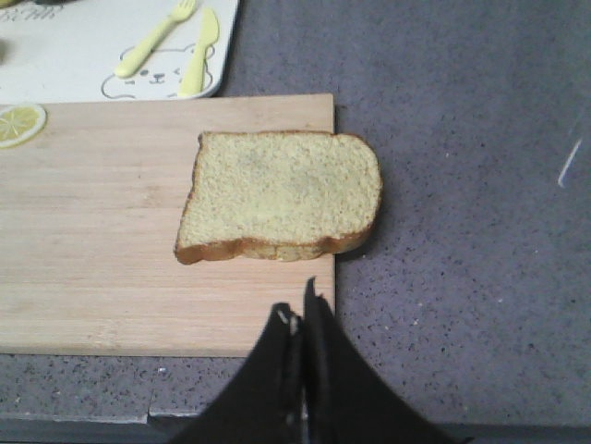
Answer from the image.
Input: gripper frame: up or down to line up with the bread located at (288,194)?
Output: You'd move down.
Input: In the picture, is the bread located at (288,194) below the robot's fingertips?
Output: No.
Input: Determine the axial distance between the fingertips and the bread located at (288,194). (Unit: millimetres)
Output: Still 211 mm.
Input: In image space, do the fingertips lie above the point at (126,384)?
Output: Yes.
